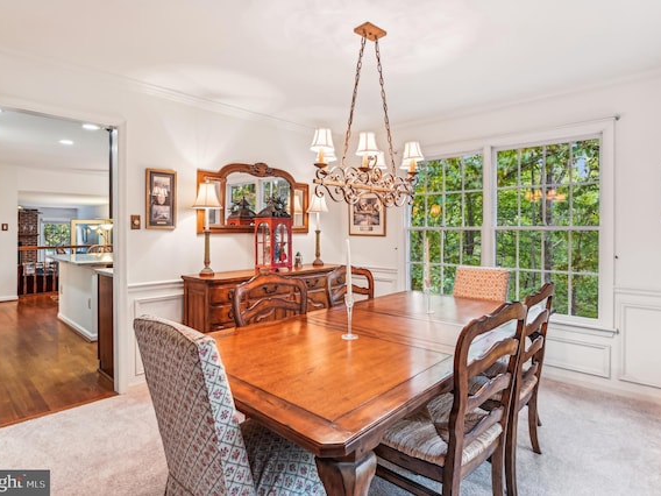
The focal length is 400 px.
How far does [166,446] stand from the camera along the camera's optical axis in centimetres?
143

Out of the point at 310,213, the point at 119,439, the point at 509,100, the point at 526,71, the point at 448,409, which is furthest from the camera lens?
the point at 310,213

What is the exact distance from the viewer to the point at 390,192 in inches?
108

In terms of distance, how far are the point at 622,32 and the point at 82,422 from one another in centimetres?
433

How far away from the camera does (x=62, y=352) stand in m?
4.39

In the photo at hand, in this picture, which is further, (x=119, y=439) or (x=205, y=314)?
(x=205, y=314)

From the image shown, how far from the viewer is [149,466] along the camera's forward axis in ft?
7.49

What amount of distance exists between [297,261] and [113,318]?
5.87 feet

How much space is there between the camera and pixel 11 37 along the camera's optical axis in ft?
8.55

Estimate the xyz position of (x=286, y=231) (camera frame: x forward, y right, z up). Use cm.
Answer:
(414, -44, 17)

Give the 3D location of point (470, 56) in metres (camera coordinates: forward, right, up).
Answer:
(2.79, 0.98, 1.34)

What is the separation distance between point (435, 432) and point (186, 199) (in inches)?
117

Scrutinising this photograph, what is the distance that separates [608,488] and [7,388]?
427 centimetres

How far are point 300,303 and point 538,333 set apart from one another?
53.9 inches

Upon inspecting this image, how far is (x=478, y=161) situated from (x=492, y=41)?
5.22ft

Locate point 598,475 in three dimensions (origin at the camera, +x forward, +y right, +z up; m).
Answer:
(2.09, 1.42, -1.20)

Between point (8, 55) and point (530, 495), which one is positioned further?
point (8, 55)

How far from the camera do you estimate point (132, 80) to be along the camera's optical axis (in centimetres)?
330

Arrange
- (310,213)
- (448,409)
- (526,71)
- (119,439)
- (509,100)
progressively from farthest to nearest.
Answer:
(310,213)
(509,100)
(526,71)
(119,439)
(448,409)

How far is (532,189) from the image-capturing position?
12.2 ft

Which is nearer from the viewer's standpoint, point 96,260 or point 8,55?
point 8,55

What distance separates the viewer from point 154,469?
225cm

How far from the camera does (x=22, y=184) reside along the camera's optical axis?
7637mm
